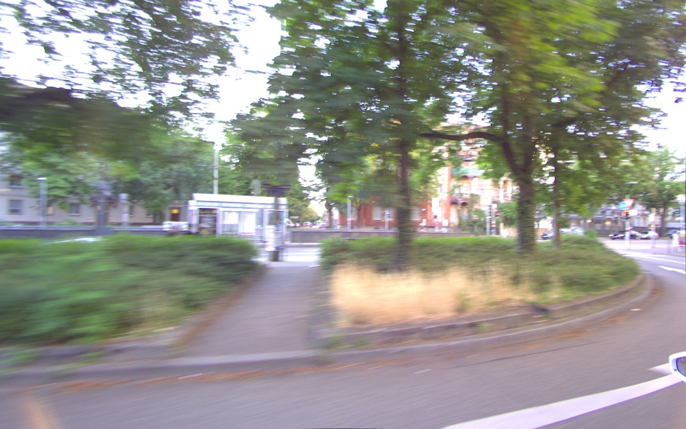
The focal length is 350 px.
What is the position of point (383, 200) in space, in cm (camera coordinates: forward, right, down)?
(589, 64, -27)

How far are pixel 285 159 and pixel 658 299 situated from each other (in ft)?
28.5

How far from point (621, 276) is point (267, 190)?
10.6m

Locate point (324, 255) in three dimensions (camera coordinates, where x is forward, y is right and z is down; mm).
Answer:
(10151, -606, 1073)

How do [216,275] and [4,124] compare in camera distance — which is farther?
[4,124]

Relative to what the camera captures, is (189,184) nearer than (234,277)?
No

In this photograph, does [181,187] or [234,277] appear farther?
[181,187]

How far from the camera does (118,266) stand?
576cm

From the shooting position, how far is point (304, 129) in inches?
232

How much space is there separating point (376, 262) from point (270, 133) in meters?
4.37

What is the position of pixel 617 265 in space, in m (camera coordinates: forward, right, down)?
(9.06, 7.01, 1.19)

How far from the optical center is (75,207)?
157ft

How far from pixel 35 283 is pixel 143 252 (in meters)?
2.53

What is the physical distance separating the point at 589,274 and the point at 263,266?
799cm

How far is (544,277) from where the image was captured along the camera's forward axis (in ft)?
23.8

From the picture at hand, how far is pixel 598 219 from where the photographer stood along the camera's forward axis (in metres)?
74.2

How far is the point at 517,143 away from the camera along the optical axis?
404 inches

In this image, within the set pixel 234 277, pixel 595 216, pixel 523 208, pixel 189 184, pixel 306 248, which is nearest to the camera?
pixel 234 277

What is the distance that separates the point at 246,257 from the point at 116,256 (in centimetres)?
289

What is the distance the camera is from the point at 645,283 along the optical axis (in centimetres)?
978

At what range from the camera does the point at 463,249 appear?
11.0m

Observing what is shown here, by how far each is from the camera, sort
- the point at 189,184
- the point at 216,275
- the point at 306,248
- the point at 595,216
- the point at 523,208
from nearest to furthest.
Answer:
the point at 216,275
the point at 523,208
the point at 306,248
the point at 189,184
the point at 595,216

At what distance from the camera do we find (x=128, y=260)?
632 centimetres
